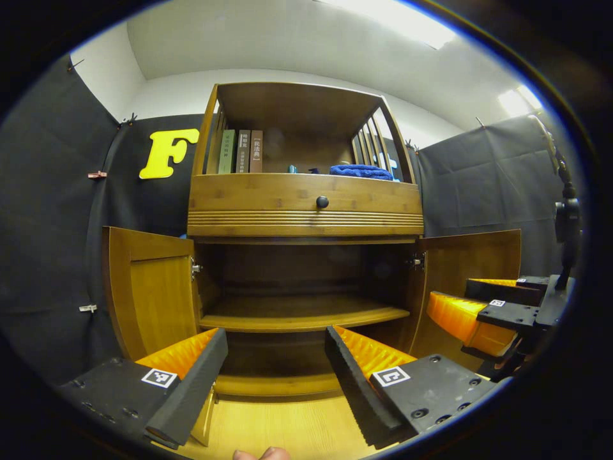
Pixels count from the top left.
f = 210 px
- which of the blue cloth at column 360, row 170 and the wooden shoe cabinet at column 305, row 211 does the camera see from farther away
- The blue cloth
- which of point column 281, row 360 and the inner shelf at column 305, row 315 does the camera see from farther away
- Point column 281, row 360
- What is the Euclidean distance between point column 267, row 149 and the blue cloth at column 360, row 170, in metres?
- 0.493 m
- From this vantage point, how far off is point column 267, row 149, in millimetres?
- 856 mm
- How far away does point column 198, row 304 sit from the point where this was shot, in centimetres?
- 39.3 cm
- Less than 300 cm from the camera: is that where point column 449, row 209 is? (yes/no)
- Yes
